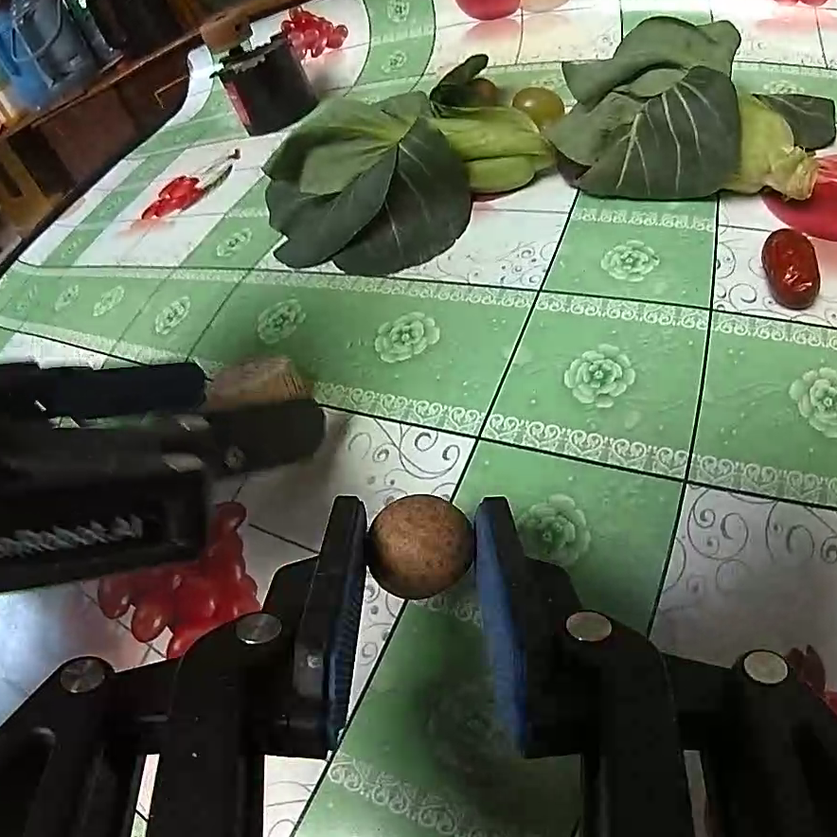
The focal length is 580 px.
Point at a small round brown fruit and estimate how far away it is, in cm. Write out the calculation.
Pixel: (421, 546)
Endpoints: (421, 494), (421, 600)
Span in pixels = 600 - 494 = 106 px
Physical span: about 2.2 cm
Distance = focal length * physical span / span in pixels = 580 * 2.2 / 106 = 12.0 cm
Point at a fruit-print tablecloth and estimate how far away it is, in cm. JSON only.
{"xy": [831, 418], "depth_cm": 13.0}
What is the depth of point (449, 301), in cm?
20.7
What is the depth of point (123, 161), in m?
0.488
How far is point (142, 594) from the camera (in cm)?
16.5
